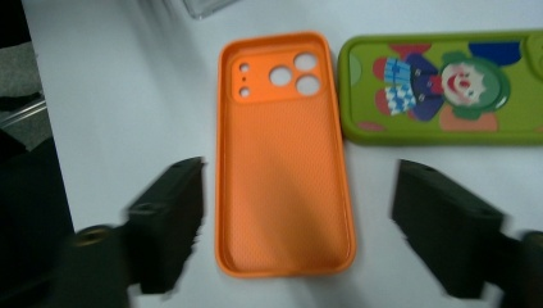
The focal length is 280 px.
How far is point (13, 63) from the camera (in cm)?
97.8
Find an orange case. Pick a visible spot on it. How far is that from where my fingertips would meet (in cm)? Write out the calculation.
Where the fingertips would meet: at (293, 170), depth ≈ 11.2 cm
Orange case: at (284, 161), depth ≈ 17.3 cm
Ahead = object depth - fingertip depth = 17.3 - 11.2 = 6.1 cm
Right of the fingertips ≈ 0.0 cm
Down from the fingertips ≈ -0.2 cm
Distance = sqrt(ahead^2 + right^2 + down^2) = sqrt(6.1^2 + 0.0^2 + (-0.2)^2) = 6.1 cm
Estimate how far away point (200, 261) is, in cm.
16.2
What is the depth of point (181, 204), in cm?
7.7
